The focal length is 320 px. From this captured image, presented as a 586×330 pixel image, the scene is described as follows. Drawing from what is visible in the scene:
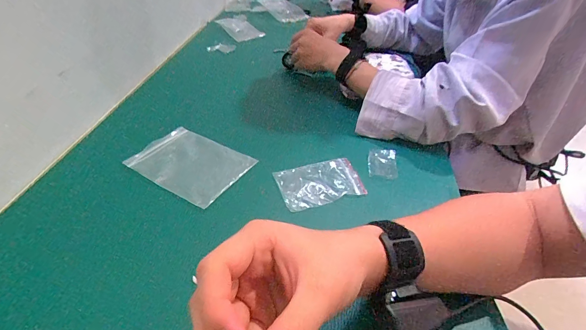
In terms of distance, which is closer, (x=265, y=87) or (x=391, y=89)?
(x=391, y=89)

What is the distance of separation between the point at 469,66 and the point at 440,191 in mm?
182

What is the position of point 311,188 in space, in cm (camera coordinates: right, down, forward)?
(2.6, 3.3, 43.9)

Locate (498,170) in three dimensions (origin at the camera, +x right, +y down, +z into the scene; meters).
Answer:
(0.424, 0.011, 0.651)

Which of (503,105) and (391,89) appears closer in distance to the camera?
(503,105)

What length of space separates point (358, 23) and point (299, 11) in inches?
12.78

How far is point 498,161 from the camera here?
63.9 cm

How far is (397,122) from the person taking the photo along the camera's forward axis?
1.649 feet

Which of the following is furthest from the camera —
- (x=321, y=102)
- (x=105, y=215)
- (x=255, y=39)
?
(x=255, y=39)

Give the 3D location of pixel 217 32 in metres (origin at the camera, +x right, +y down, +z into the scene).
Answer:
(-0.199, -0.351, 0.836)

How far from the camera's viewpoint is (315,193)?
1.423ft

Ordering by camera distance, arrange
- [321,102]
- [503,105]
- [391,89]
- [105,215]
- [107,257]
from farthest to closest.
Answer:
[321,102], [391,89], [503,105], [105,215], [107,257]

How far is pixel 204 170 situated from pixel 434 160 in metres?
0.357

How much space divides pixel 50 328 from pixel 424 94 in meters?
0.544

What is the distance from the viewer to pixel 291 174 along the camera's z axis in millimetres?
460

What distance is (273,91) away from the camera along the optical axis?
68.9 centimetres

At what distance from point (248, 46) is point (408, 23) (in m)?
0.408

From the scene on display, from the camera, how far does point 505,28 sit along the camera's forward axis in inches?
17.15

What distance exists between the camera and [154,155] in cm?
48.6

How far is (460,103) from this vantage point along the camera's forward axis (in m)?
0.449

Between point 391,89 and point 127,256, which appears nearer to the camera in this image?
point 127,256

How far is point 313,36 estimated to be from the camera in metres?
0.614

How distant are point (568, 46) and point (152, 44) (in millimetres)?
830
